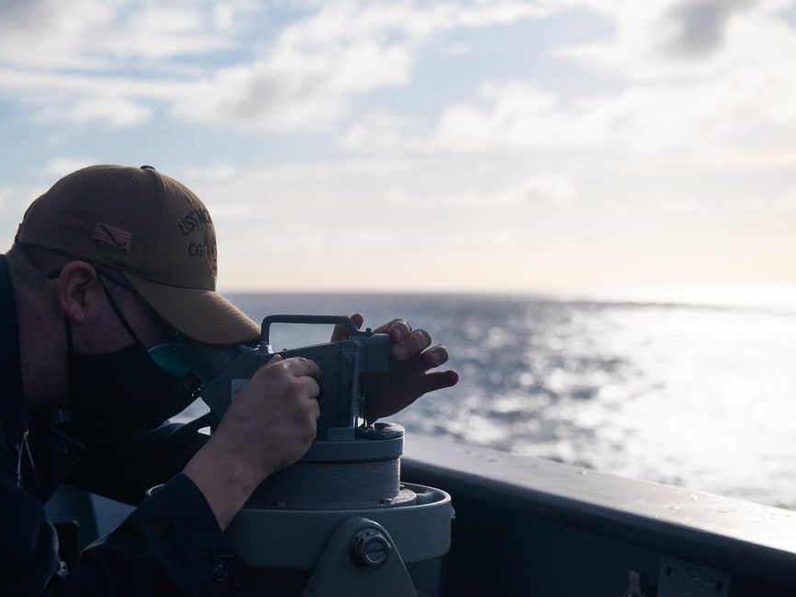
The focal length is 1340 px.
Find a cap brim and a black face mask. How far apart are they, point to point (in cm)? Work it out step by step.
Cap brim: at (196, 312), depth ≈ 135.7 cm
Black face mask: at (121, 388), depth ≈ 135.9 cm
Difference across the image ≈ 10.9 cm
Depth difference = 135.9 - 135.7 = 0.2 cm
Straight-line distance = sqrt(difference across the image^2 + depth difference^2) = sqrt(10.9^2 + 0.2^2) = 10.9 cm
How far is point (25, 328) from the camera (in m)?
1.324
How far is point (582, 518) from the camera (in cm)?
147.1
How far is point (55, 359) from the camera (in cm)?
133.7
